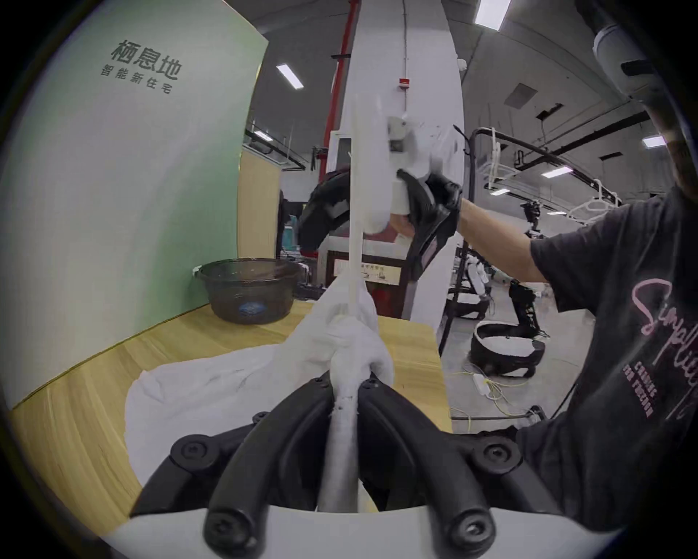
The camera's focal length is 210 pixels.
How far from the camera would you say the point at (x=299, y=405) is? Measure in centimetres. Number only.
7.4
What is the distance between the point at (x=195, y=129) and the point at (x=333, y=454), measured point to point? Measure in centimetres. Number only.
88.4
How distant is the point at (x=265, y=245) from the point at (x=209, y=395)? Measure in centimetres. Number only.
94.3
